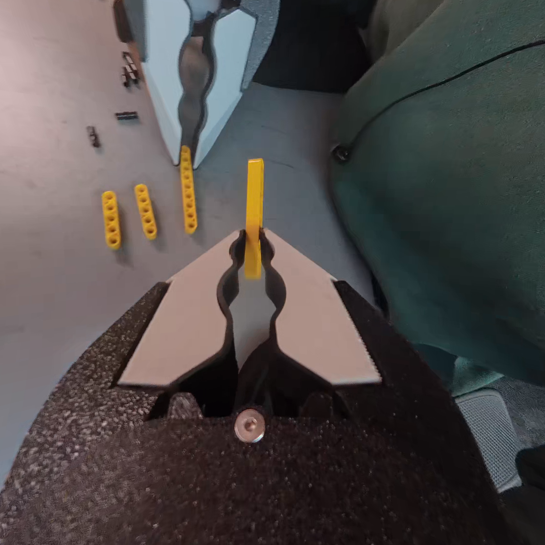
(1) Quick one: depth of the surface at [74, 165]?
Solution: 6.8 inches.
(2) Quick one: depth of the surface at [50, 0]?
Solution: 7.8 inches.
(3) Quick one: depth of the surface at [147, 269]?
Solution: 6.9 inches.
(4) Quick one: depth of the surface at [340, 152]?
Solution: 8.9 inches.
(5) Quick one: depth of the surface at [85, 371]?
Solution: 2.5 inches.
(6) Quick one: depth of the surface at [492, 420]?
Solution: 13.0 inches.
